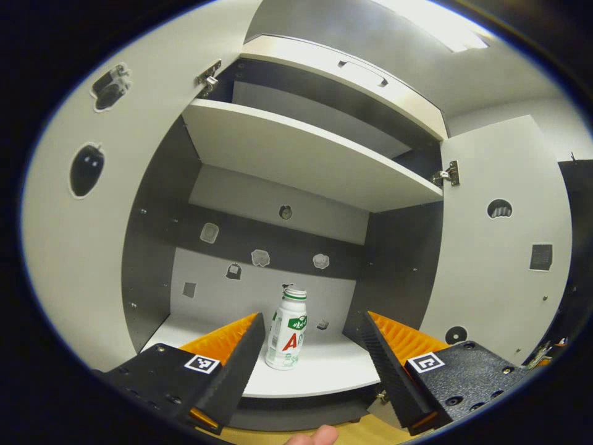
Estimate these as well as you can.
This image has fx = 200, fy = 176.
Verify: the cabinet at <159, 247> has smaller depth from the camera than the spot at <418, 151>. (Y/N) Y
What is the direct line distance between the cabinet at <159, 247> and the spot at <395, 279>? 0.509 meters
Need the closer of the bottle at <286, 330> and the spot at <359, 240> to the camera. the bottle at <286, 330>
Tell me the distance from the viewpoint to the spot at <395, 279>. 0.405 meters
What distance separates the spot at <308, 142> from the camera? 0.274 meters
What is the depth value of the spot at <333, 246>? 0.531 meters
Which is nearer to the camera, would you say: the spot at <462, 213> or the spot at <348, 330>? the spot at <462, 213>
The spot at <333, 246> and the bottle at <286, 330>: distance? 0.298 meters
